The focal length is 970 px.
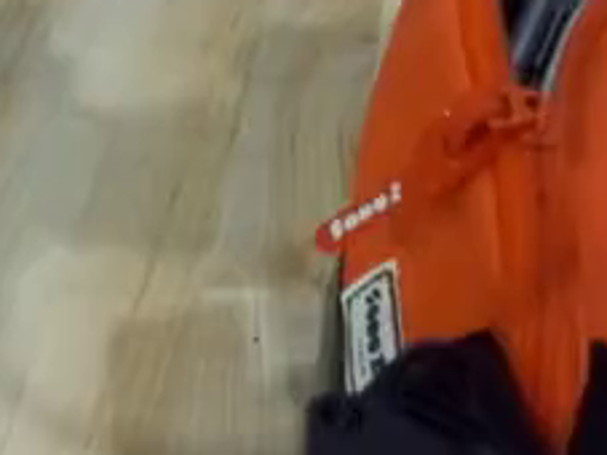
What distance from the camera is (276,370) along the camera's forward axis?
0.928 ft

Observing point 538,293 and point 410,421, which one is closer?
point 410,421

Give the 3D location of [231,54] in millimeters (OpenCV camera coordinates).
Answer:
(-28, -65, 374)

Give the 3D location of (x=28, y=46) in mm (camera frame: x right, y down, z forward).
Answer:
(-107, -70, 382)

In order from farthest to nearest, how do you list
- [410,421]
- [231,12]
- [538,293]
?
[231,12], [538,293], [410,421]

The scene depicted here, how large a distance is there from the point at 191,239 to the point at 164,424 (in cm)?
6.7

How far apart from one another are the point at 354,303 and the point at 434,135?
0.149ft

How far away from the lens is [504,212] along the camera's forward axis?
200 millimetres

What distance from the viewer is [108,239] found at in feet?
1.040

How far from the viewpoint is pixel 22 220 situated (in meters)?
0.324

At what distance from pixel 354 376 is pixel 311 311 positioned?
7.0 cm

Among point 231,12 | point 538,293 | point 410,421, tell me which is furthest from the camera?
point 231,12

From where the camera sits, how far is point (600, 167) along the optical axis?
0.216 meters

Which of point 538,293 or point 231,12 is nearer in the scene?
point 538,293

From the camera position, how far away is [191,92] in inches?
14.24

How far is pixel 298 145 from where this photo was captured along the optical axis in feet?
1.123

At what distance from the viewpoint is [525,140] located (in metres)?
0.205

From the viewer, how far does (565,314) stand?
0.187 meters

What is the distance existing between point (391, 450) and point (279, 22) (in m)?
0.271

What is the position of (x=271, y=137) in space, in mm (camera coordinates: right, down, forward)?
(-11, -31, 345)

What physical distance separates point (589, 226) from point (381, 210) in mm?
49

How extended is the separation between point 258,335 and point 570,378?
0.127 meters
